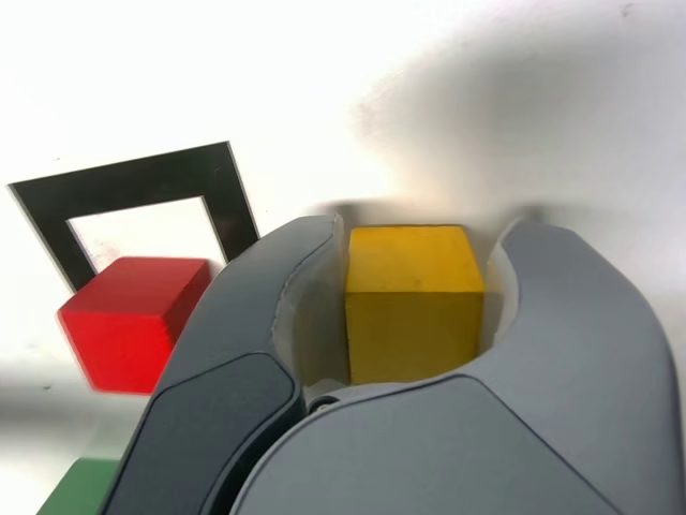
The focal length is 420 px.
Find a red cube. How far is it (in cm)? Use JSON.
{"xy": [124, 321], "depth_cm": 14.3}
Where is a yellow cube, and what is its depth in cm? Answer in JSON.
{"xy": [415, 284], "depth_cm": 12.0}
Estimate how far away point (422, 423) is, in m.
0.057
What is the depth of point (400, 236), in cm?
14.6
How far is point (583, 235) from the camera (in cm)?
15.0
